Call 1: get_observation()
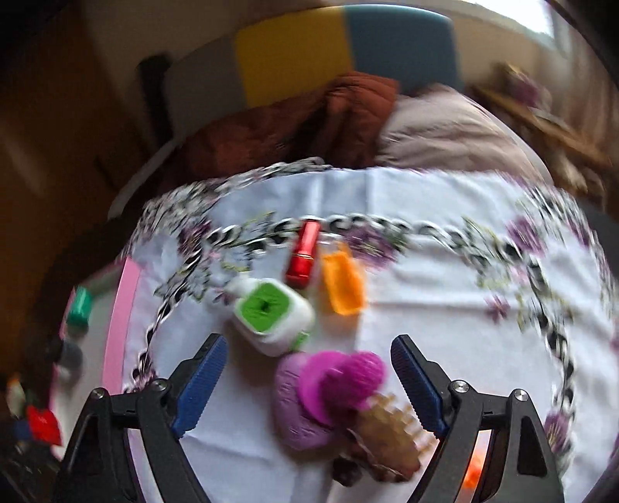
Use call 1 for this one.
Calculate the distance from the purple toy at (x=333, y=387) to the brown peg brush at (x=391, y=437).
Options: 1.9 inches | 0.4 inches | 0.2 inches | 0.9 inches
1.9 inches
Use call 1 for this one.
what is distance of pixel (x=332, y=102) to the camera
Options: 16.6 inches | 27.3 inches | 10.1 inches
16.6 inches
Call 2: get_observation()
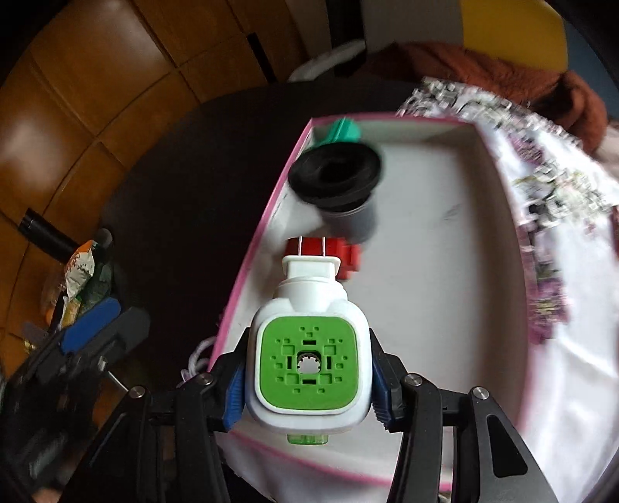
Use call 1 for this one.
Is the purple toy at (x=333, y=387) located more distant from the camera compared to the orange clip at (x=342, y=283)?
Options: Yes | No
No
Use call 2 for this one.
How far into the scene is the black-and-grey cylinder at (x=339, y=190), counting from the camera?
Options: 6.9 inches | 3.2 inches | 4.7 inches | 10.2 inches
4.7 inches
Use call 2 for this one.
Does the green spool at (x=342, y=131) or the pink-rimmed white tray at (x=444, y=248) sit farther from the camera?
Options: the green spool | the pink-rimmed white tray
the green spool
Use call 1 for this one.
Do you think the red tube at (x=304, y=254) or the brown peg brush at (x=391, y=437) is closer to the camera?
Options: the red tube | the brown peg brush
the brown peg brush
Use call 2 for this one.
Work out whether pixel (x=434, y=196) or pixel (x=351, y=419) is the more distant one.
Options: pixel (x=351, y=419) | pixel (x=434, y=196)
pixel (x=434, y=196)
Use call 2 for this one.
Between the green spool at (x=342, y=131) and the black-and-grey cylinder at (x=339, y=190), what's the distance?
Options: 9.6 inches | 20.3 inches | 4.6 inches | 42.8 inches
4.6 inches
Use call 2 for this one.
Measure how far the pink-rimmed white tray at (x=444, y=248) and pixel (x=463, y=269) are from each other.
0.8 inches
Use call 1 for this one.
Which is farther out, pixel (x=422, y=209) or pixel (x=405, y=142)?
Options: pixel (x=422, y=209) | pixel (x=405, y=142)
pixel (x=405, y=142)
